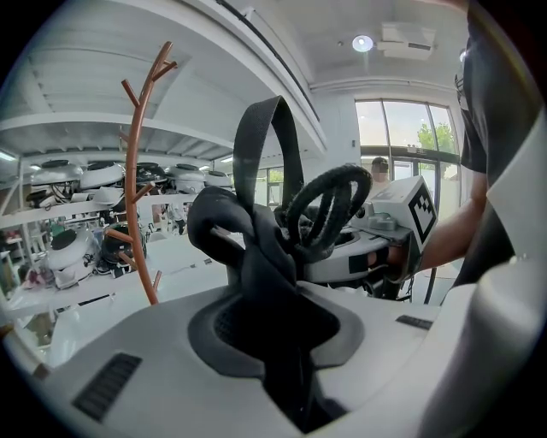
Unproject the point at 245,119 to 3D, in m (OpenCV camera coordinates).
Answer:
(-0.023, -0.078, 0.085)

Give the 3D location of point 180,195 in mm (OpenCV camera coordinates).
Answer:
(-585, -145, 697)

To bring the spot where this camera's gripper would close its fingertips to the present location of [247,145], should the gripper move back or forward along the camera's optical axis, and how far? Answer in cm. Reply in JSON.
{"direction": "back", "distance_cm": 2.5}

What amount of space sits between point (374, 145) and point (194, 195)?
4.909 metres

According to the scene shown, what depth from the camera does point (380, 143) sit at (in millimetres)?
3087

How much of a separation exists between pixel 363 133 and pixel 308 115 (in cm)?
262.8

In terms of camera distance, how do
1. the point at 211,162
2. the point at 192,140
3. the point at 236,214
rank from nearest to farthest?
the point at 236,214 → the point at 192,140 → the point at 211,162

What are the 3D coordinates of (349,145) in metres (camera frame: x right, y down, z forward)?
(2.324, -2.247, 3.349)

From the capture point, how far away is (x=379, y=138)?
3.052 m

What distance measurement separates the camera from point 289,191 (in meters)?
0.137

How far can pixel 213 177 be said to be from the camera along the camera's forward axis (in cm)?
108.9

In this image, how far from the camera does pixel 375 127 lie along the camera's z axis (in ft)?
9.916

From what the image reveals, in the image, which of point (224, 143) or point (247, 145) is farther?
point (224, 143)

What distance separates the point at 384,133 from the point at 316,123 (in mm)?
2702

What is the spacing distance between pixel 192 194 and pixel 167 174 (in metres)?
0.350

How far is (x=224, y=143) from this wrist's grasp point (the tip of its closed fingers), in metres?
1.120

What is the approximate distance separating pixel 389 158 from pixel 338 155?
174.1 centimetres

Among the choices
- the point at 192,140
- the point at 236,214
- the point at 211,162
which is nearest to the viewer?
the point at 236,214

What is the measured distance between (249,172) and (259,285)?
78mm

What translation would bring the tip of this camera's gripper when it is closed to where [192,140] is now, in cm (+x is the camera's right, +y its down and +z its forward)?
(-65.8, -67.3, 72.5)

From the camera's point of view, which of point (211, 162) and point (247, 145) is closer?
point (247, 145)

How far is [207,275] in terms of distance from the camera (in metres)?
1.255

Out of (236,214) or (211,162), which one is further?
(211,162)

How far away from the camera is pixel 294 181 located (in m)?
0.135

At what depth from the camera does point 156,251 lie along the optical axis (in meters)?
0.844

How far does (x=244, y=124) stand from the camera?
3.35 inches
